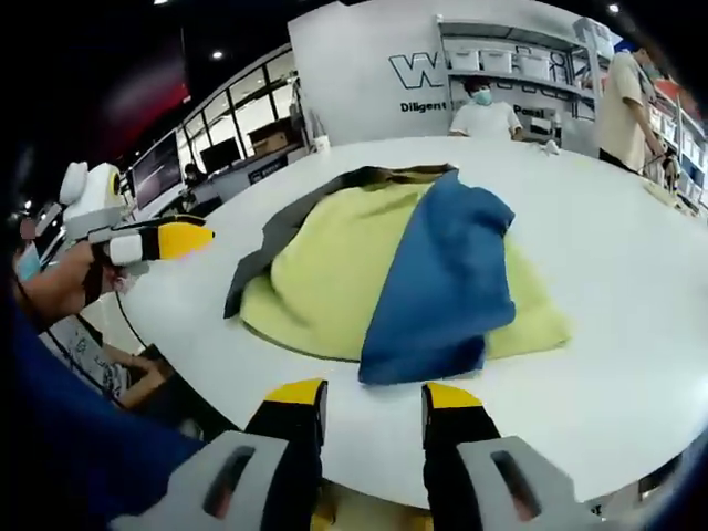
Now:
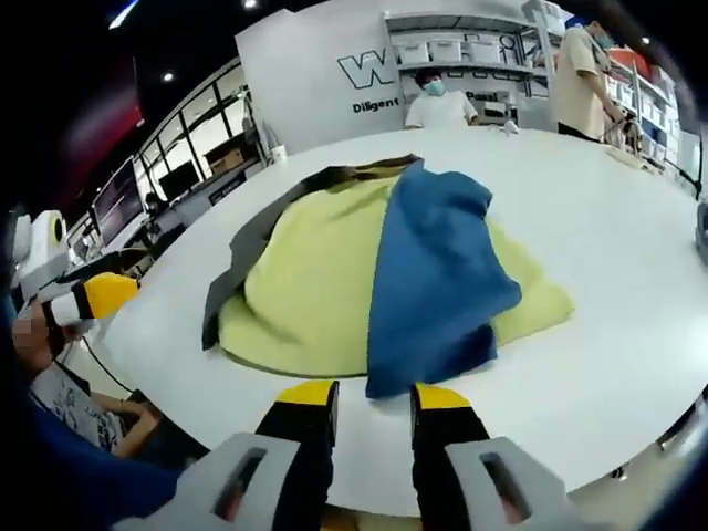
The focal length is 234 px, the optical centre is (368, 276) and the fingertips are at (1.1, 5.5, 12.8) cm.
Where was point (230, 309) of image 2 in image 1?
[255, 286]
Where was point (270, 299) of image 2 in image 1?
[292, 283]
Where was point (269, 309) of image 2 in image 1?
[289, 292]
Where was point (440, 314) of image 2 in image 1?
[437, 322]
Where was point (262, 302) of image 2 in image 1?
[285, 285]
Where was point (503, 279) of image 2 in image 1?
[505, 298]
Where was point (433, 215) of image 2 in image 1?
[454, 228]
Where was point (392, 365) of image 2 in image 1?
[385, 359]
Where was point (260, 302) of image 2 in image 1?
[283, 284]
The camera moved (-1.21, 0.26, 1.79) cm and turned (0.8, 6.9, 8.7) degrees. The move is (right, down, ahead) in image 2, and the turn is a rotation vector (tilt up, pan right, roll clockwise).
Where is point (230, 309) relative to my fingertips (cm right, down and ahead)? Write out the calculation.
Match in image 1: (255, 286)
Lens distortion: too large to triangulate
Estimated depth ≈ 20.7 cm
Right of the camera ≈ -14.0 cm
Down from the camera ≈ 3.3 cm
Offset = (right, down, depth) − fingertips = (-14.0, 3.3, 20.7) − (1.1, 5.5, 12.8) = (-15.1, -2.2, 7.9) cm
Between the fingers? no
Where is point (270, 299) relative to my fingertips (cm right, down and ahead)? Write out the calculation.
Match in image 1: (292, 283)
Lens distortion: small
Corrected for the turn = (292, 283) rotated by (-0.8, -6.9, -8.7) degrees = (262, 301)
Disparity in x = 262 − 270 = -8 px, too small to triangulate
Estimated depth ≈ 20.5 cm
Right of the camera ≈ -9.2 cm
Down from the camera ≈ 2.1 cm
Offset = (right, down, depth) − fingertips = (-9.2, 2.1, 20.5) − (1.1, 5.5, 12.8) = (-10.3, -3.4, 7.7) cm
Between the fingers? no
